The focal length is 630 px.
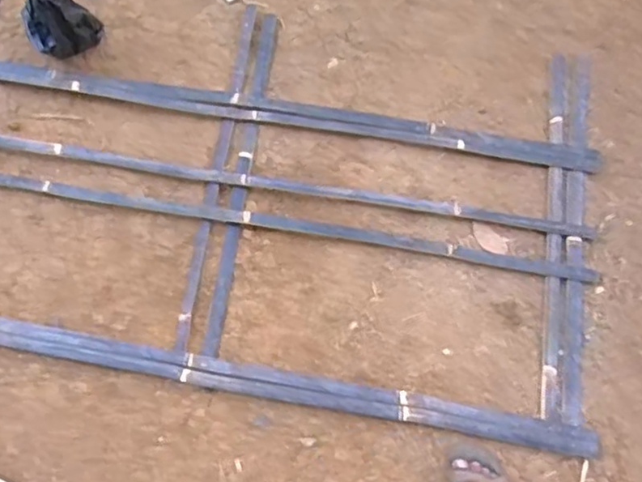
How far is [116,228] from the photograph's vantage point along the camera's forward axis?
52.39 inches

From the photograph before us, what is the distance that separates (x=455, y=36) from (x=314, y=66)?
337 mm

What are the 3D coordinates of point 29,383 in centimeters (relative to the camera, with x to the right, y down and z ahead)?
(-59.3, 28.9, 122.7)

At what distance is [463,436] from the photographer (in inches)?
48.97

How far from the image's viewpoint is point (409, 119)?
144.6 cm

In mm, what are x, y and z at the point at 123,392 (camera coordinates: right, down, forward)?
(-399, 304, 1234)

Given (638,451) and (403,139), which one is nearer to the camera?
(638,451)

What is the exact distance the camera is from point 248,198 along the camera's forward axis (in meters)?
1.374

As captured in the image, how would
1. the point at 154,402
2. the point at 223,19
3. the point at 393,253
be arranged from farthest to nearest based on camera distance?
the point at 223,19
the point at 393,253
the point at 154,402

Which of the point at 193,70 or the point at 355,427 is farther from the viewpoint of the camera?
the point at 193,70

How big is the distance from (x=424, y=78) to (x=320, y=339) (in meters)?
0.655

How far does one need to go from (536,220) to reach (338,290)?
0.443 metres

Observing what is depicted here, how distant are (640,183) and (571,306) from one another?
329mm

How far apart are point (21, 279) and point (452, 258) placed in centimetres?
91.3

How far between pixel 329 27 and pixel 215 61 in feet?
0.936

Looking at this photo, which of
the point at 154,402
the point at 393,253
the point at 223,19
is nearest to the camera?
the point at 154,402

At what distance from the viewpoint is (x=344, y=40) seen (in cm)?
150.6

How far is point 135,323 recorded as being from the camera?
128.8 cm

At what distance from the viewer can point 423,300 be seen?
52.42 inches

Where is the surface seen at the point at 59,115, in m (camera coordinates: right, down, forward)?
(-0.604, -0.289, 1.404)

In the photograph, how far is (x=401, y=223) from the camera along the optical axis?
135.8cm

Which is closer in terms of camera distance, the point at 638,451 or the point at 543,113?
the point at 638,451

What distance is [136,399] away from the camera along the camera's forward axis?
4.035 ft
